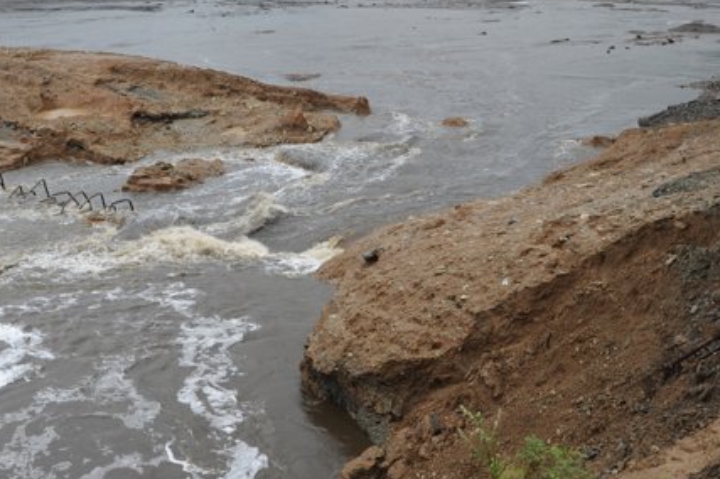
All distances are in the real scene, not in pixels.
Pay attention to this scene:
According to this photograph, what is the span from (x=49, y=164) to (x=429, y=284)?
1285 centimetres

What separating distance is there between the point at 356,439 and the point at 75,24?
49.9m

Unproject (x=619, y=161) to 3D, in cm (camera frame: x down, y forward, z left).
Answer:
(-131, 1402, -433)

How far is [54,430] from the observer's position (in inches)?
348

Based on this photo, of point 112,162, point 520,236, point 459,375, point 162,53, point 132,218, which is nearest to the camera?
point 459,375

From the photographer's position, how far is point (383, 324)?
8834mm

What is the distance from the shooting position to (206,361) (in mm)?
10137

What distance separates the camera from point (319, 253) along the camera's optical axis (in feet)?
44.1

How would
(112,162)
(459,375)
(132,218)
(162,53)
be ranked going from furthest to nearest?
1. (162,53)
2. (112,162)
3. (132,218)
4. (459,375)

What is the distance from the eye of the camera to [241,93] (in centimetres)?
2328

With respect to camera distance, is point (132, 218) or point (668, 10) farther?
point (668, 10)

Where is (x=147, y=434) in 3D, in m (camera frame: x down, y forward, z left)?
(1.89, 8.70, 2.07)

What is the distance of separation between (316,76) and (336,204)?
16.6m

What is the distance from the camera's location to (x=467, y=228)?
10.7m

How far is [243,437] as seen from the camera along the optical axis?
8.58m

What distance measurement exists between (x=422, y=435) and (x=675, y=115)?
16.7 meters

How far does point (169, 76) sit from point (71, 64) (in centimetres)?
291

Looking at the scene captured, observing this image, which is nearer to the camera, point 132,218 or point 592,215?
point 592,215

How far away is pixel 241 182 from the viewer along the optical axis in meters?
17.4

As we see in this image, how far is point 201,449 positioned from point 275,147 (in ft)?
40.1

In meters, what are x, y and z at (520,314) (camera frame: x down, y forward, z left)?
(0.72, 8.30, -1.55)

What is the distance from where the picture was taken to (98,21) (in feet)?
181

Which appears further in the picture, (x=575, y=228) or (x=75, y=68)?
(x=75, y=68)
